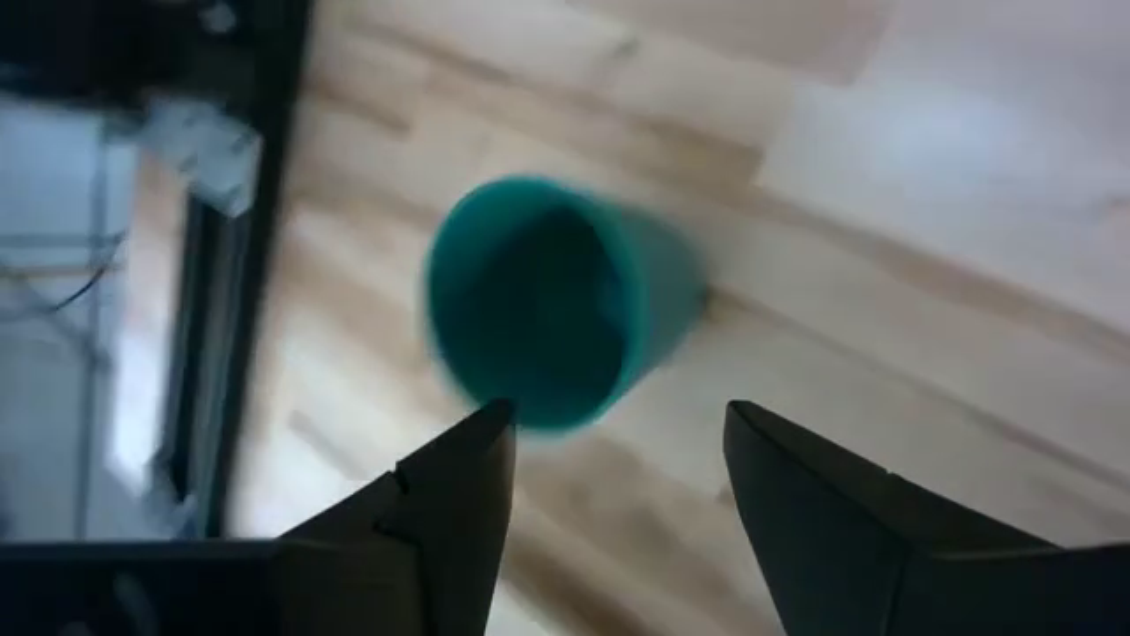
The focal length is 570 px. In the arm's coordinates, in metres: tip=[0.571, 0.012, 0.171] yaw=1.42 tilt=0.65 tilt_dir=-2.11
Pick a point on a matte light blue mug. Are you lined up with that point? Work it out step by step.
Matte light blue mug: pixel (562, 301)
Going straight down, the gripper lands at: (807, 335)
Error right in the picture ≈ -0.098 m
Error up in the picture ≈ 0.011 m
Picture right, in the arm's axes = (cos(yaw), sin(yaw)) = (cos(1.42), sin(1.42)) = (0.150, 0.989)
Picture up, in the arm's axes = (-sin(yaw), cos(yaw)) = (-0.989, 0.150)
Move = error right × picture right + error up × picture up = -0.098 × (0.150, 0.989) + 0.011 × (-0.989, 0.150) = (-0.026, -0.095) m
Goal = tip + move = (0.571, 0.012) + (-0.026, -0.095) = (0.545, -0.083) m
Distance to move = √((-0.026)² + (-0.095)²) = 0.098 m
Lined up (within 0.02 m)? 0.098 ≥ 0.02, so no
